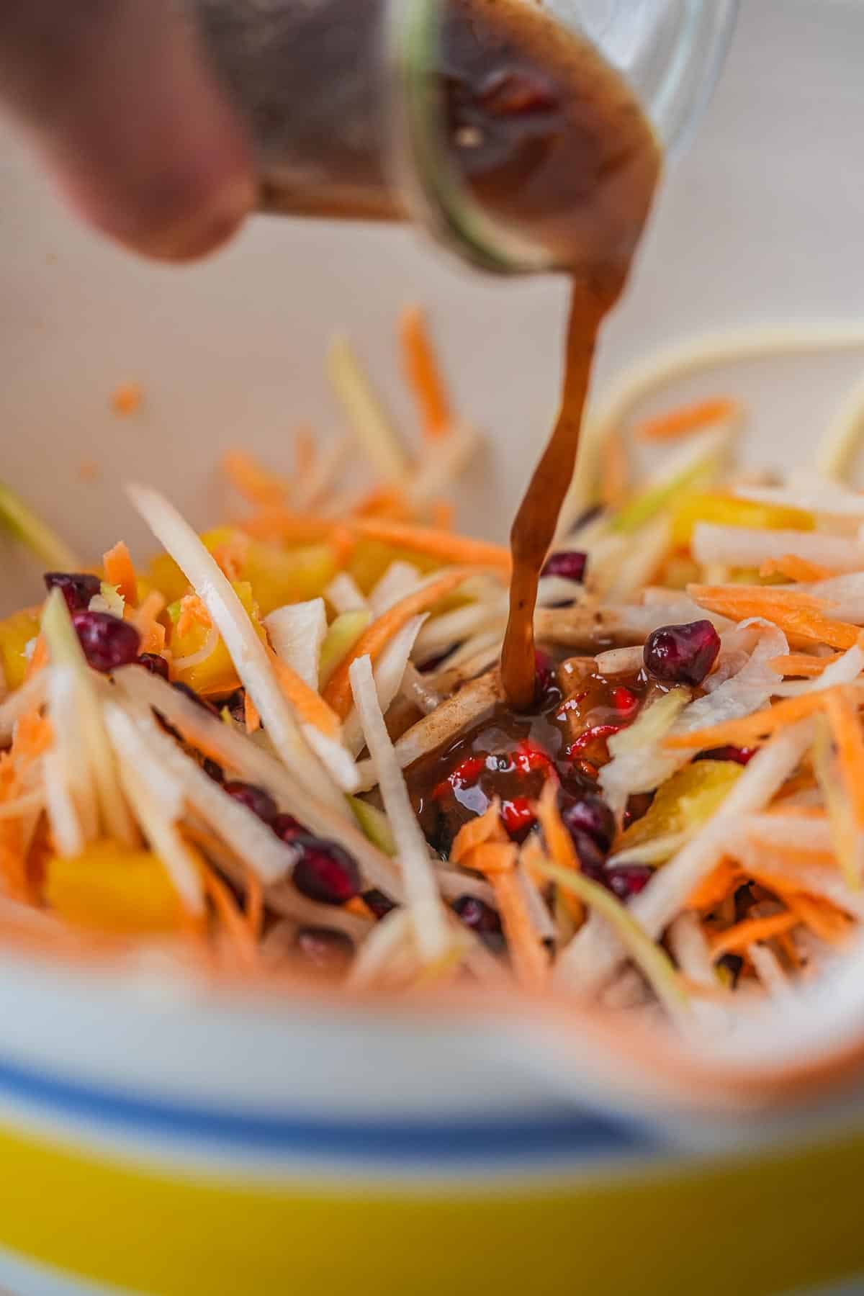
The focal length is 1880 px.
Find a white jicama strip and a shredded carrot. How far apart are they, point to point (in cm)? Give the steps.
White jicama strip: at (236, 641), depth: about 23.0 cm
Shredded carrot: at (752, 723), depth: about 21.6 cm
Difference across the image: about 6.2 cm
Depth difference = 23.0 - 21.6 = 1.4 cm
Straight-line distance = sqrt(difference across the image^2 + depth difference^2) = sqrt(6.2^2 + 1.4^2) = 6.4 cm
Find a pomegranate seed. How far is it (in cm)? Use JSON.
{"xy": [682, 652], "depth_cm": 23.4}
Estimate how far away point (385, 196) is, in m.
0.220
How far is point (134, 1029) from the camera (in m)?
0.166
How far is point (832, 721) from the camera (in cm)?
21.1
